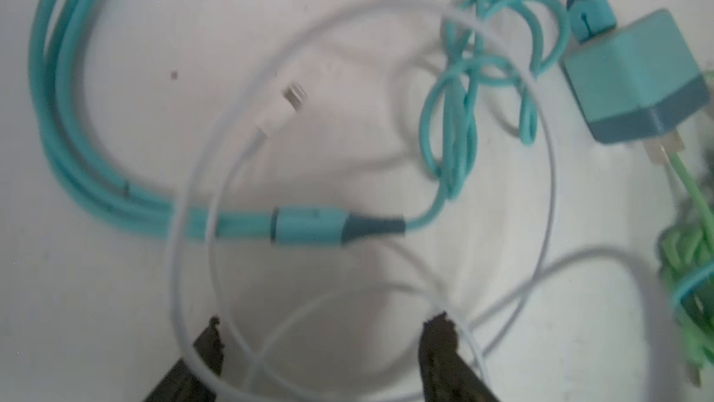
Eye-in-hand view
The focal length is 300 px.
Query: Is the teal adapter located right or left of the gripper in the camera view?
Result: Right
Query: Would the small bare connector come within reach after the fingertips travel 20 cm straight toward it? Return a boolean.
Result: True
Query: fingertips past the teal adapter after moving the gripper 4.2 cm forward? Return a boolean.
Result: False
